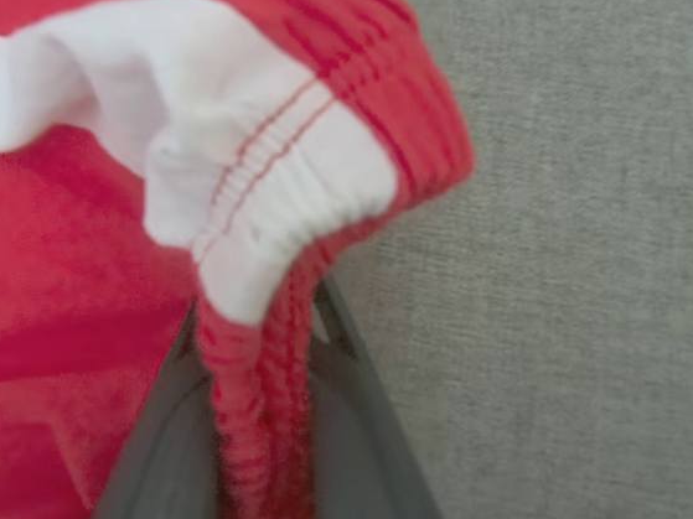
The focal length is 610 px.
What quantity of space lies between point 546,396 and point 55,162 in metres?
0.101

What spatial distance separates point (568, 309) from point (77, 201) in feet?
0.312

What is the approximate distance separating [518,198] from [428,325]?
30 millimetres

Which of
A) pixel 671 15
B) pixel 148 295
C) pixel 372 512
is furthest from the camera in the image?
pixel 671 15

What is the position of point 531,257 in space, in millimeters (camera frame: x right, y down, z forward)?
(34, -1, 118)

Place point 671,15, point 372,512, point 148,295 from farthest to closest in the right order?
point 671,15 → point 148,295 → point 372,512

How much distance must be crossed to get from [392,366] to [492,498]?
0.029m

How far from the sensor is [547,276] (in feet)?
0.388

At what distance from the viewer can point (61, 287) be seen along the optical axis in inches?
4.37

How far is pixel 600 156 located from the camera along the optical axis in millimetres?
122

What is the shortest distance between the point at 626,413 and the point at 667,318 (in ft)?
0.062

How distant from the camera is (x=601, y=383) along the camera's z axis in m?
0.117

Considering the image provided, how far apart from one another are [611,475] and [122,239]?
0.321ft

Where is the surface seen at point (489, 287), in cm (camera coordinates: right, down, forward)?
(2.6, 0.5, 11.7)

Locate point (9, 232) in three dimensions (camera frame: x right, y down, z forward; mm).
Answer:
(-66, -5, 113)

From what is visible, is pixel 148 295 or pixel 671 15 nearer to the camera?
pixel 148 295

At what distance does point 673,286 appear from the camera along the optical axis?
0.120m

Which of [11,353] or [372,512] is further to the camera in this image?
[11,353]

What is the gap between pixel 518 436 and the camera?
11.5 centimetres

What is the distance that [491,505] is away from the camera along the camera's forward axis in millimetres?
114

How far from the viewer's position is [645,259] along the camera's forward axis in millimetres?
120

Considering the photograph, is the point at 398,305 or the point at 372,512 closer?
the point at 372,512

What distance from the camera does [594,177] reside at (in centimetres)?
12.1
